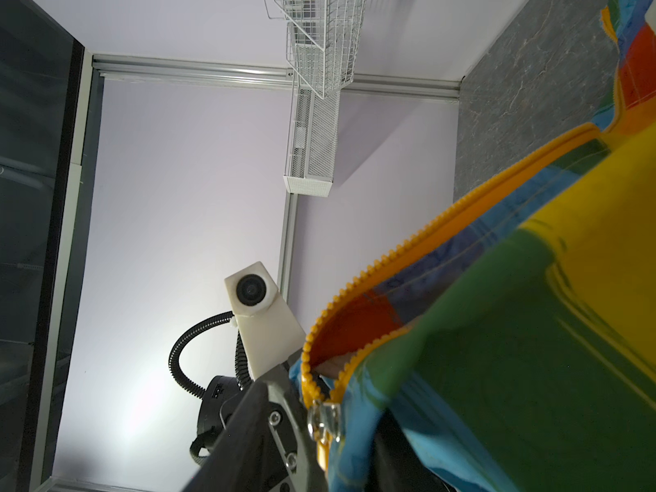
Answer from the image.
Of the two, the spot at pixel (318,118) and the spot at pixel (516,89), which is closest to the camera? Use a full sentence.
Checking the spot at pixel (318,118) against the spot at pixel (516,89), the one with less depth is the spot at pixel (516,89).
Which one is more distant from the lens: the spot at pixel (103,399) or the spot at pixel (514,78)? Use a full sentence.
Ranking the spot at pixel (103,399) and the spot at pixel (514,78) by depth, the farther comes out as the spot at pixel (103,399).
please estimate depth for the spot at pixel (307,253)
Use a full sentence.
The camera's distance to the spot at pixel (307,253) comes out to 69.2 centimeters.
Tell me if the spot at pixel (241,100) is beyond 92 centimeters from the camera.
No
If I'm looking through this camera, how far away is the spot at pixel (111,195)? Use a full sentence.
The spot at pixel (111,195) sits 69.2 centimeters from the camera.
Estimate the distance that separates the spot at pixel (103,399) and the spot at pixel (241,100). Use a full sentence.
The estimated distance from the spot at pixel (241,100) to the spot at pixel (103,399) is 79.7 centimeters.
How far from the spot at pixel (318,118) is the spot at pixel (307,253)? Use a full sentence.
The vector from the spot at pixel (307,253) to the spot at pixel (318,118) has a length of 29.6 centimeters.
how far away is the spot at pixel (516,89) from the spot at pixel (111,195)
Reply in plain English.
Straight-line distance, the spot at pixel (111,195) to the spot at pixel (516,89): 91.0 centimeters.
